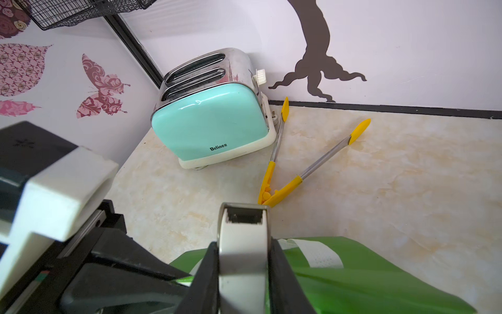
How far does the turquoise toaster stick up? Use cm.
20.4 centimetres.
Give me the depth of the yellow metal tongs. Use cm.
37.4 centimetres.
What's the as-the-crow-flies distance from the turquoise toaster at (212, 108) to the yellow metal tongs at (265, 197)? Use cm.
20.5 centimetres.
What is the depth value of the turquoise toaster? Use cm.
35.6 centimetres.
